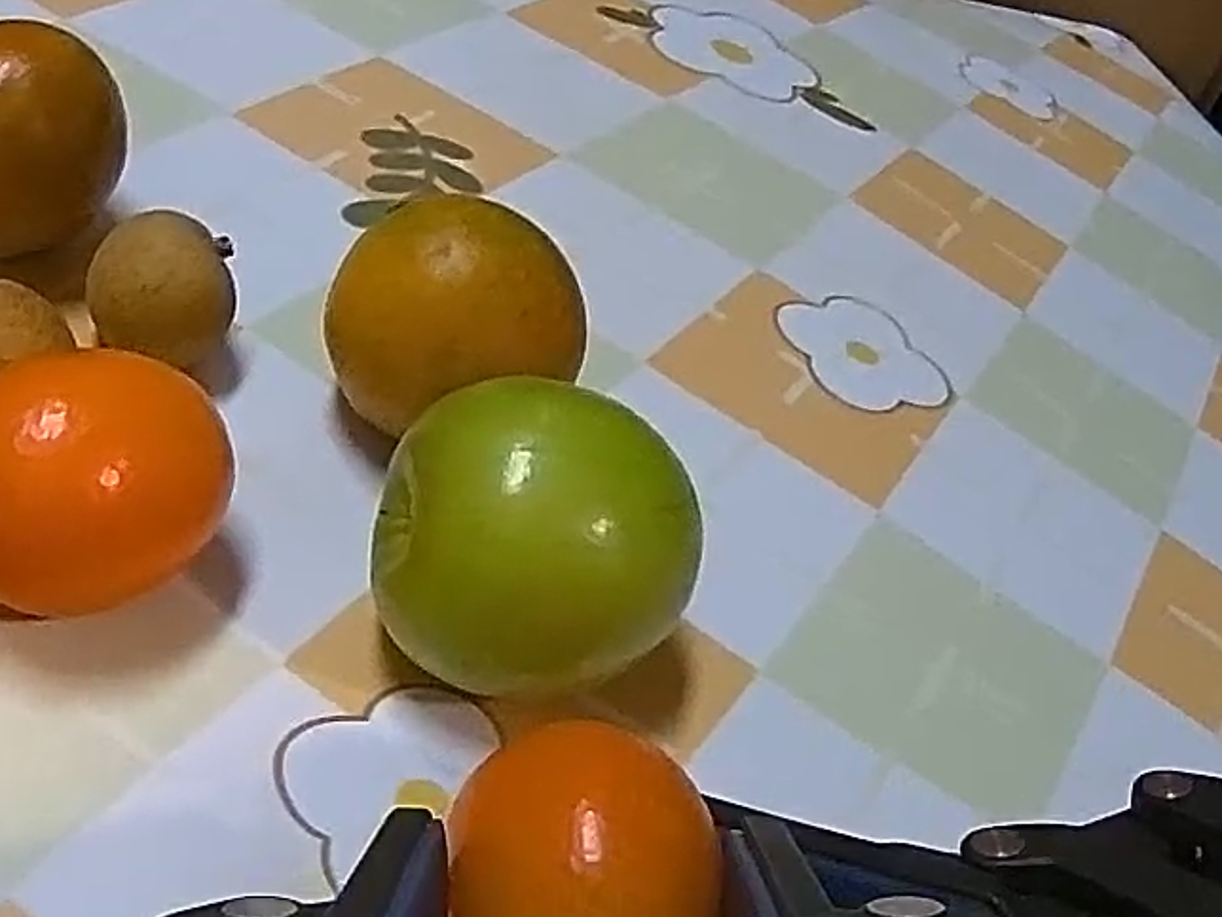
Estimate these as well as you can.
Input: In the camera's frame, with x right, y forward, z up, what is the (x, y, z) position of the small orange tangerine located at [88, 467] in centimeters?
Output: (-6.5, 18.3, 0.7)
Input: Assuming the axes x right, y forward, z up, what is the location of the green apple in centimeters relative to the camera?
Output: (-0.5, 19.0, -0.1)
